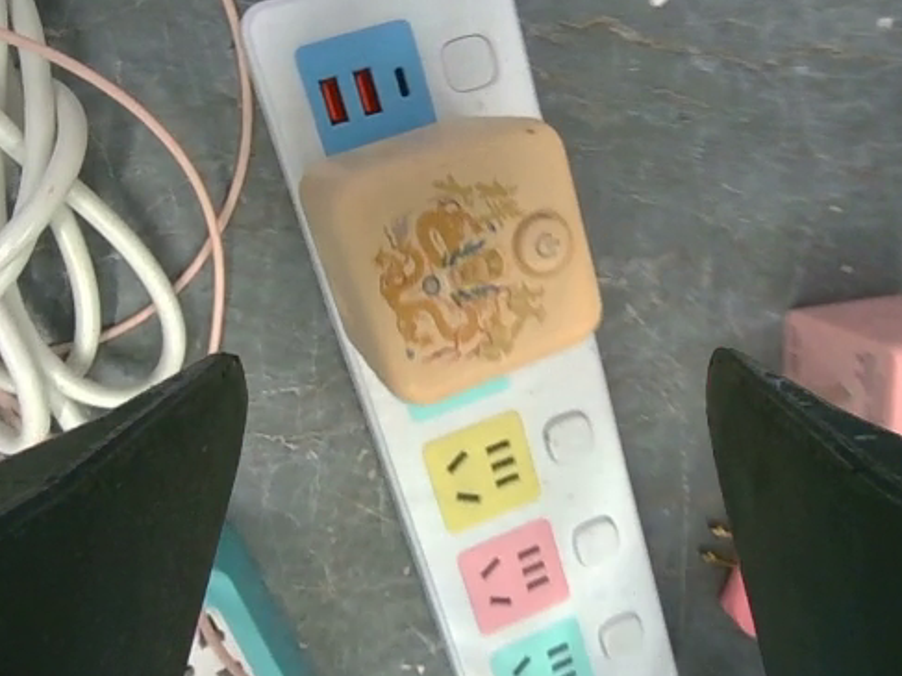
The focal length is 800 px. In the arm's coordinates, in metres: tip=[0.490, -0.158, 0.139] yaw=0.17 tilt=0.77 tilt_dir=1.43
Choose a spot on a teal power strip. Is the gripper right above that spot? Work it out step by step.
Teal power strip: at (238, 599)
Where the gripper would land: (433, 334)
Offset right in the image ~ -0.048 m
Offset up in the image ~ -0.095 m
Image right, in the arm's axes = (cos(yaw), sin(yaw)) = (cos(0.17), sin(0.17)) = (0.986, 0.169)
Image up, in the arm's axes = (-sin(yaw), cos(yaw)) = (-0.169, 0.986)
Move = offset right * image right + offset up * image up = -0.048 * (0.986, 0.169) + (-0.095) * (-0.169, 0.986) = (-0.031, -0.102) m
Target = tip + move = (0.490, -0.158) + (-0.031, -0.102) = (0.459, -0.260) m
Length of the move = sqrt((-0.031)**2 + (-0.102)**2) = 0.107 m
Lined up (within 0.02 m)? 0.107 >= 0.02, so no
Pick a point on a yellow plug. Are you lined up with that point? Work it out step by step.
Yellow plug: at (439, 210)
Where the gripper would land: (433, 334)
Offset right in the image ~ 0.002 m
Offset up in the image ~ 0.028 m
Image right, in the arm's axes = (cos(yaw), sin(yaw)) = (cos(0.17), sin(0.17)) = (0.986, 0.169)
Image up, in the arm's axes = (-sin(yaw), cos(yaw)) = (-0.169, 0.986)
Move = offset right * image right + offset up * image up = 0.002 * (0.986, 0.169) + 0.028 * (-0.169, 0.986) = (-0.003, 0.028) m
Target = tip + move = (0.490, -0.158) + (-0.003, 0.028) = (0.487, -0.130) m
Length of the move = sqrt((-0.003)**2 + 0.028**2) = 0.028 m
Lined up (within 0.02 m)? 0.028 >= 0.02, so no
